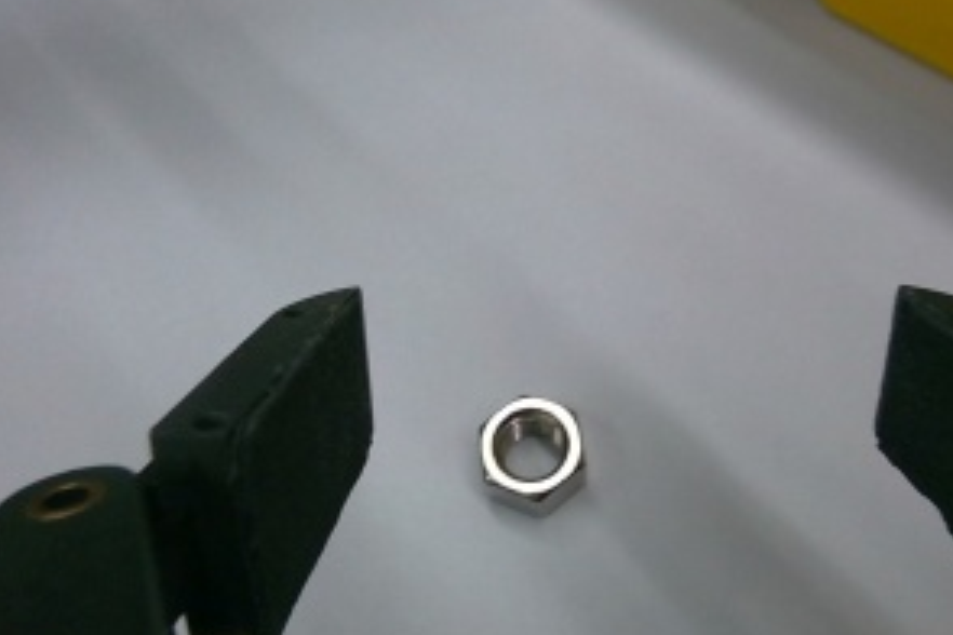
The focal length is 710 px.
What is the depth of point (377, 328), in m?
0.168
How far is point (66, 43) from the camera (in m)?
0.232
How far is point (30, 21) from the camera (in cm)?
23.9
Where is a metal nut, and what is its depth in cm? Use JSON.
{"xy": [533, 419], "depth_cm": 14.7}
